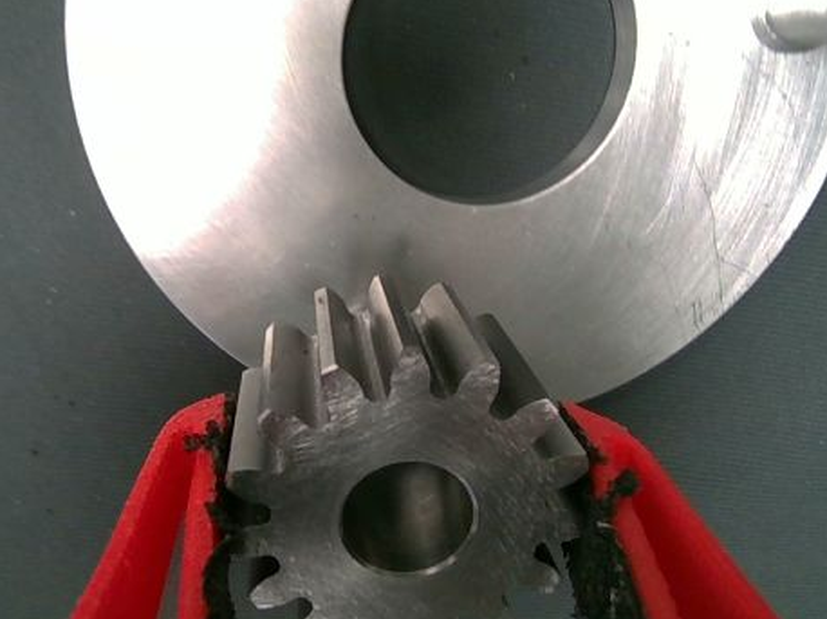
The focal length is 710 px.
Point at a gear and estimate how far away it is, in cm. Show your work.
Location: (405, 448)
Edge pixels: (232, 450), (561, 494)
Span in the image = sqrt((561 - 232)^2 + (494 - 450)^2) = 332 px
True span ≈ 3.7 cm
Distance from the camera = focal length * true span / span in the image = 710 * 3.7 / 332 = 7.9 cm
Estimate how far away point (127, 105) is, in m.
0.112
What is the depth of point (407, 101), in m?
0.122
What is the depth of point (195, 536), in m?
0.070
